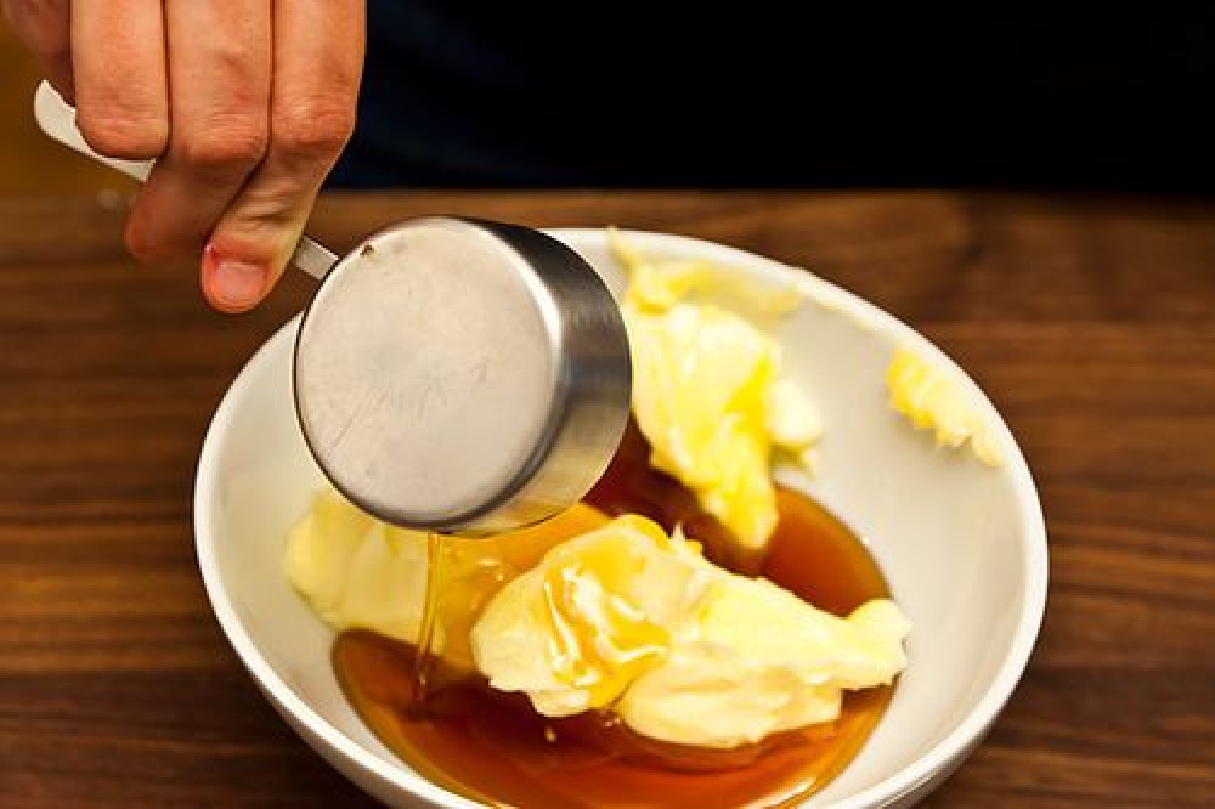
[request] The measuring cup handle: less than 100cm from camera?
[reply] Yep.
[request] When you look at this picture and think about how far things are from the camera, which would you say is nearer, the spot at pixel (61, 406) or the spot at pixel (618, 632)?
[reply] The spot at pixel (618, 632), I think.
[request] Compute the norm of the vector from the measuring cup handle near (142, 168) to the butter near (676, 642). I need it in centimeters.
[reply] Just about 14.5cm.
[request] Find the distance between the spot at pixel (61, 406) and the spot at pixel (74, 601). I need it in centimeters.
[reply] About 6.7cm apart.
